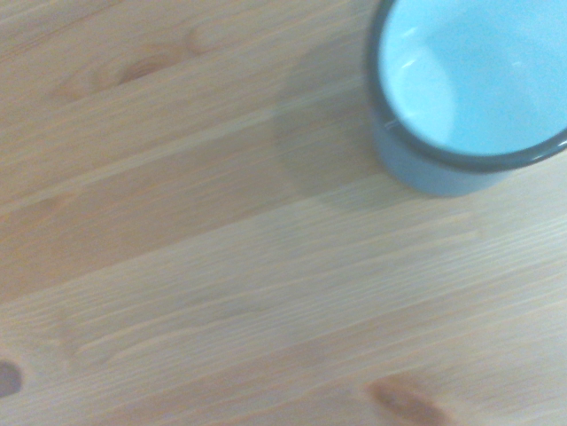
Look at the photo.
<question>Please report the distance between the lens and the point at (400, 143). No need to be exact. Tell me briefly.</question>
<answer>It's 193 mm away.</answer>
<question>What is the direct line distance between the point at (20, 408) and the point at (400, 143)? No need to be exact. Tell me briefly.</question>
<answer>243 mm or so.</answer>
<question>If I'm looking through this camera, how far away is the point at (510, 278)? No need to be exact. Tell me briefly.</question>
<answer>Around 257 mm.</answer>
<question>Please report the distance between the lens and the point at (20, 408). No need to be exact. Tell me briefly.</question>
<answer>Depth: 288 mm.</answer>
<question>Could you check if the point at (73, 67) is closer to the camera than 200 mm?</question>
<answer>no</answer>
<question>At what distance from the camera does the point at (331, 275) appear? No need to be exact. Tell me briefly.</question>
<answer>The camera is 270 mm from the point at (331, 275).</answer>
<question>please estimate depth for the point at (273, 336)
No need to be exact. Tell me briefly.</question>
<answer>Estimated at 272 mm.</answer>
<question>So how far away from us is the point at (263, 60) in this picture? No need to be exact. Tell me briefly.</question>
<answer>Maybe 284 mm.</answer>
